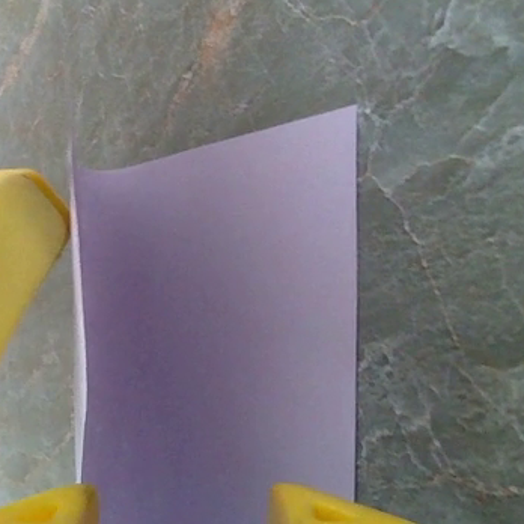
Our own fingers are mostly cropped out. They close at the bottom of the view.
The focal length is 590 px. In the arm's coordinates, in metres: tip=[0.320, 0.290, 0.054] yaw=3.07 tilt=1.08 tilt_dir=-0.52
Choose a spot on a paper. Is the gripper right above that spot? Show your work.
Paper: at (217, 249)
Spot straight below the gripper: (345, 469)
Error right in the image ≈ -0.041 m
Error up in the image ≈ 0.041 m
Image right, in the arm's axes = (cos(yaw), sin(yaw)) = (cos(3.07), sin(3.07)) = (-0.997, 0.072)
Image up, in the arm's axes = (-sin(yaw), cos(yaw)) = (-0.072, -0.997)
Move = error right × image right + error up × image up = -0.041 × (-0.997, 0.072) + 0.041 × (-0.072, -0.997) = (0.038, -0.044) m
Goal = tip + move = (0.320, 0.290) + (0.038, -0.044) = (0.358, 0.246) m
Distance to move = √(0.038² + (-0.044)²) = 0.058 m
Lined up (within 0.02 m)? 0.058 ≥ 0.02, so no
